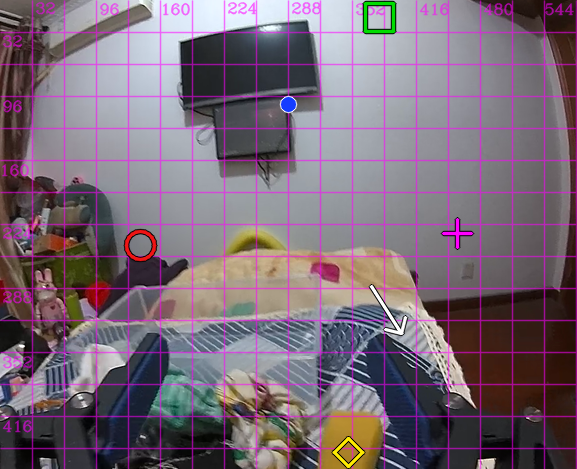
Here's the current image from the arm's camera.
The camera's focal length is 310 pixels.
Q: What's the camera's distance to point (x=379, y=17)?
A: 4.5 feet
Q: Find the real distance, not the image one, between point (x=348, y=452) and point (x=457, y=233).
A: 5.7 feet
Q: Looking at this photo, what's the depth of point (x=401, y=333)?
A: 1.0 feet
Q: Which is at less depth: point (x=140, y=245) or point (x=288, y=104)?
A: Point (x=288, y=104)
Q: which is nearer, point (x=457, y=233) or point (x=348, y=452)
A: Point (x=348, y=452)
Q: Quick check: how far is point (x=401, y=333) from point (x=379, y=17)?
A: 5.8 feet
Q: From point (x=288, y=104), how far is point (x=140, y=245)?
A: 3.9 feet
